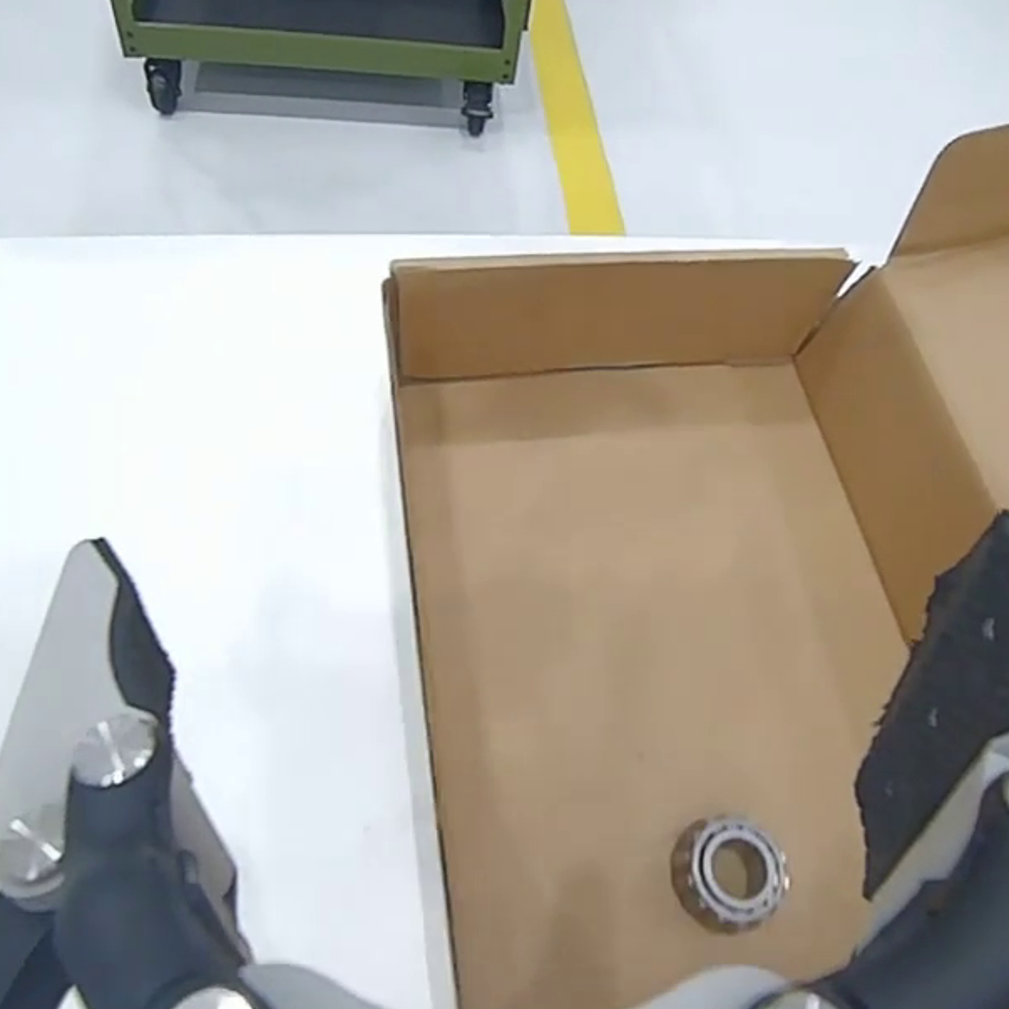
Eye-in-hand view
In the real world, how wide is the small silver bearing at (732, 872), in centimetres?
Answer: Roughly 3.9 cm
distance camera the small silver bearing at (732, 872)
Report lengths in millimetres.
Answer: Roughly 274 mm
